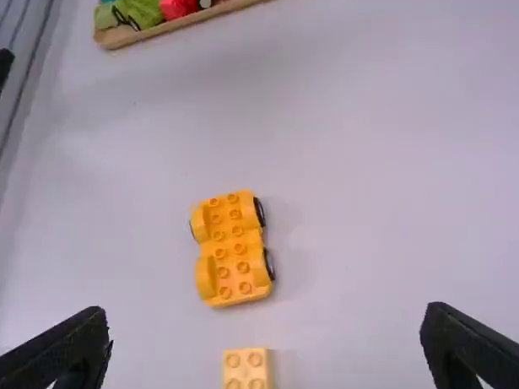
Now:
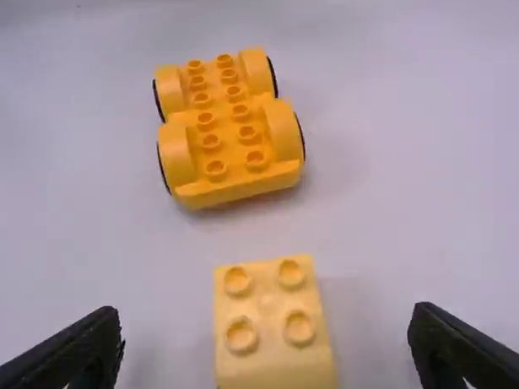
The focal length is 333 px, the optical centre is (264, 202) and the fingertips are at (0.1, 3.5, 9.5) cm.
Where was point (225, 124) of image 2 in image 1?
[230, 257]
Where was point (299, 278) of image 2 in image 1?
[258, 361]
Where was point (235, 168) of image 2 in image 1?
[234, 291]
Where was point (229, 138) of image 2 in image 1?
[232, 269]
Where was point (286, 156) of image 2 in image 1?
[261, 284]
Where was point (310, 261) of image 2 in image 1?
[263, 352]
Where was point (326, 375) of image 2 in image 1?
out of view
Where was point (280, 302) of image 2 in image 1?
[250, 371]
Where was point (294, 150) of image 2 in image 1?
[265, 282]
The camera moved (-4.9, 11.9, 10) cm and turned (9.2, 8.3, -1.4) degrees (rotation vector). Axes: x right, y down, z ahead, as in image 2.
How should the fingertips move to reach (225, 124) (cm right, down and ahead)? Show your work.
Same point in image 1: (230, 257)
Lens distortion: small
With the camera's turn undone = (230, 257) rotated by (-9.2, -8.3, 1.4) degrees = (175, 315)
Shift in y = 315 - 124 = 191 px
Pixels from centre = 315 - 202 = 113 px
Depth = (focal length * move down - pixels from centre * move ahead) / shift = (333 * 11.9 - 113 * 10) / 191 = (3962.7 - 1130) / 191 = 2832.7 / 191 = 14.8 cm
Right of the camera = (x - centre x) * depth / focal length = (225 - 264) * 14.8 / 333 = -1.7 cm
Down from the camera = (y - centre y) * depth / focal length = (124 - 202) * 14.8 / 333 = -3.5 cm
From the fingertips = (right, down, depth) - fingertips = (-1.7, -3.5, 14.8) - (0.1, 3.5, 9.5) = (-1.8, -7.0, 5.3) cm
Would closing now pinch that exact spot? no
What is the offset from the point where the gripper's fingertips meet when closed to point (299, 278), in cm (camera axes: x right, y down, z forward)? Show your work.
Same point in image 1: (258, 361)
Lens distortion: small
With the camera's turn undone = (258, 361) rotated by (-9.2, -8.3, 1.4) degrees = (201, 435)
Shift in y = 435 - 278 = 157 px
Pixels from centre = 435 - 202 = 233 px
Depth = (focal length * move down - pixels from centre * move ahead) / shift = (333 * 11.9 - 233 * 10) / 157 = (3962.7 - 2330) / 157 = 1632.7 / 157 = 10.4 cm
Right of the camera = (x - centre x) * depth / focal length = (299 - 264) * 10.4 / 333 = 1.1 cm
Down from the camera = (y - centre y) * depth / focal length = (278 - 202) * 10.4 / 333 = 2.4 cm
From the fingertips = (right, down, depth) - fingertips = (1.1, 2.4, 10.4) - (0.1, 3.5, 9.5) = (1.0, -1.1, 0.9) cm
Would closing now pinch that exact spot? maybe
